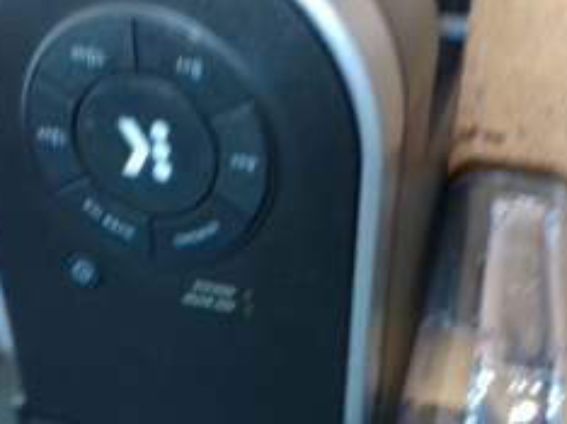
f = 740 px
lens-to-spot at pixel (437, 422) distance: 10 inches.
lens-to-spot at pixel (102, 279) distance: 8 inches.
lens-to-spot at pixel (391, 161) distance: 7 inches.
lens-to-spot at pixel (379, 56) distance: 7 inches.
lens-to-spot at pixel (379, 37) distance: 7 inches.
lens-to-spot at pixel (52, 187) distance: 8 inches.
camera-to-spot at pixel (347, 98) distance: 7 inches.
